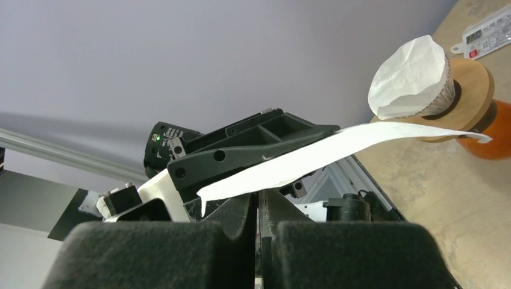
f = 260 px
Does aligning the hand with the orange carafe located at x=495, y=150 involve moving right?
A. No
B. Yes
B

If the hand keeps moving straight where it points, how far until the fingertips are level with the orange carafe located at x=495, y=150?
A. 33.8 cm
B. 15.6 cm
B

